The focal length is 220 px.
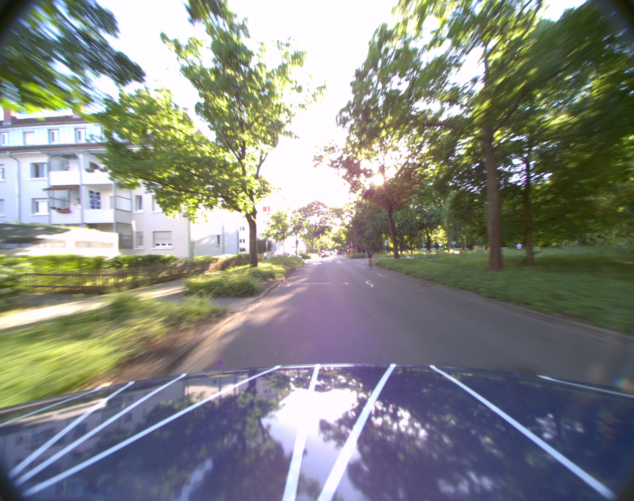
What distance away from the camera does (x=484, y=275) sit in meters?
8.64

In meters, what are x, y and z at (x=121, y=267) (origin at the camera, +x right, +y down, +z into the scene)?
(-7.60, 0.57, 8.62)

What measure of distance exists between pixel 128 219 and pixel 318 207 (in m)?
38.6

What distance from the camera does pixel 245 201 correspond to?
10955 millimetres

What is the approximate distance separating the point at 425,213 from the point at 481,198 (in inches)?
982

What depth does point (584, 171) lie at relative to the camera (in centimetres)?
1052

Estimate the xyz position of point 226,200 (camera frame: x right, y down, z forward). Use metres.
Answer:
(-4.84, -2.76, 11.79)

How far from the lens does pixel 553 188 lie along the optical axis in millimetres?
11550

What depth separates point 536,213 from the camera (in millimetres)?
12313

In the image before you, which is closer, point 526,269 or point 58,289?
point 58,289

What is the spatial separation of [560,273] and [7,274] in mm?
19702

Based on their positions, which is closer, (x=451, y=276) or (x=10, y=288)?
(x=10, y=288)

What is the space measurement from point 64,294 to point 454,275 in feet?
48.3

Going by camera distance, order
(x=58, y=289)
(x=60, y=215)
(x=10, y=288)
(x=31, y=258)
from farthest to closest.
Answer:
(x=60, y=215) → (x=31, y=258) → (x=58, y=289) → (x=10, y=288)

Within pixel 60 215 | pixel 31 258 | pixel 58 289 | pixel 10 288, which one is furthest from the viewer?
pixel 60 215

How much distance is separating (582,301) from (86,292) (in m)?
14.1

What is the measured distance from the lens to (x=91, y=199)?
18.1 metres

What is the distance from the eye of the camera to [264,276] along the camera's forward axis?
37.9 feet

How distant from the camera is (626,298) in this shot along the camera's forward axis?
4822 mm

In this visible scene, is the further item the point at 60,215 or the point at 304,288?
the point at 60,215

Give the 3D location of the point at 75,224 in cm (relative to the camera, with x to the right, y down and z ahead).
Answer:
(-1914, -226, 1758)

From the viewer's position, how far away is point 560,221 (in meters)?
14.7

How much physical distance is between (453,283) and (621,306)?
4.32 metres
